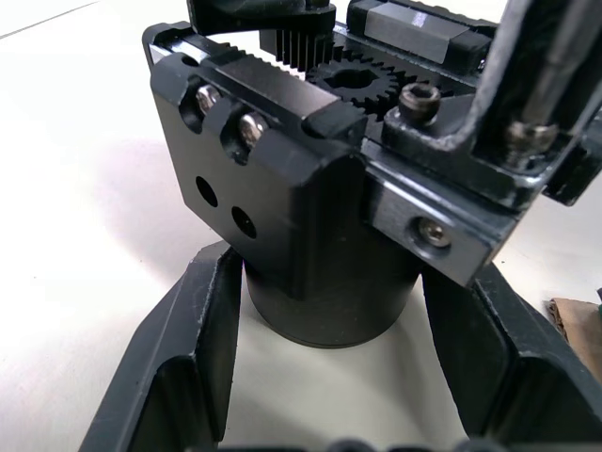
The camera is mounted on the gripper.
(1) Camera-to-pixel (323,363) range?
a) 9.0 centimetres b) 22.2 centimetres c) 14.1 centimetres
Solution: a
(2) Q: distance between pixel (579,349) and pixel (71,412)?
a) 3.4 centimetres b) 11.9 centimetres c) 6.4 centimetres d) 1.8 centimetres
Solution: b
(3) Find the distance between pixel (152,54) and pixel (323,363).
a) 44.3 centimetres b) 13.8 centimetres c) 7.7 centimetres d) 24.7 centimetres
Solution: c
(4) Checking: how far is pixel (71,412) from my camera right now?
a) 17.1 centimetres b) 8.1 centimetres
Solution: b
